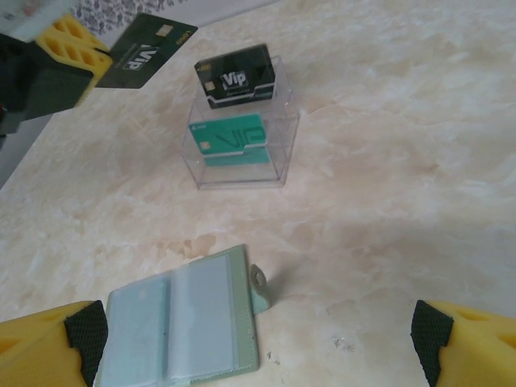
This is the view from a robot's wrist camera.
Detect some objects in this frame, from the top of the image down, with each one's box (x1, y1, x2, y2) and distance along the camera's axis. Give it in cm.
clear plastic card stand: [182, 56, 299, 189]; 33.2 cm
teal VIP card: [189, 114, 269, 166]; 32.2 cm
light green card holder: [96, 245, 270, 387]; 26.6 cm

